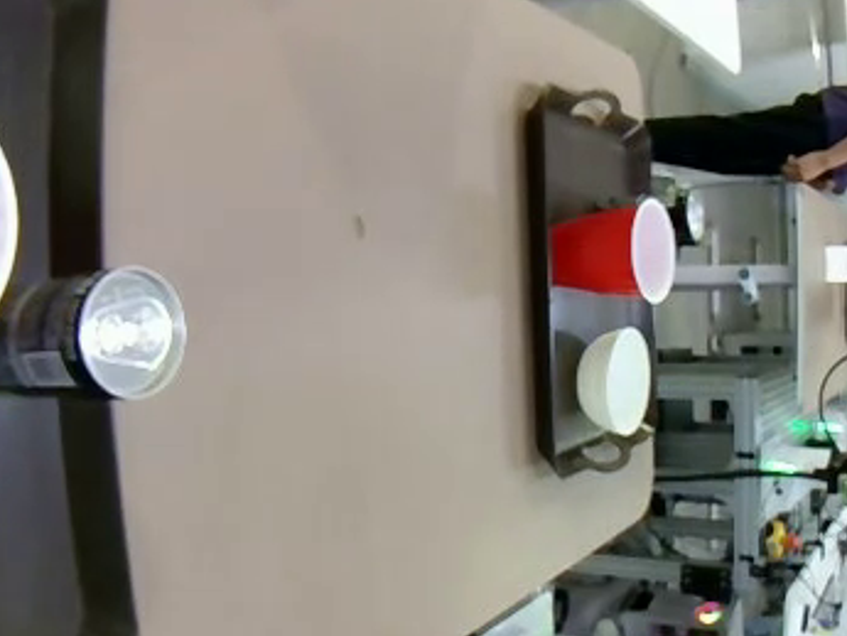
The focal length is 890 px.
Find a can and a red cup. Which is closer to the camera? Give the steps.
Can: pixel (92, 325), depth ≈ 35.9 cm
Red cup: pixel (617, 251), depth ≈ 94.1 cm
Comparison: 35.9 < 94.1
Answer: can
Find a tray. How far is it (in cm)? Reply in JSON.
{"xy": [1, 484], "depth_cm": 41.6}
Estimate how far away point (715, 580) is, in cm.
353.9
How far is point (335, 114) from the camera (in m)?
0.66
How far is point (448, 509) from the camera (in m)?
0.86
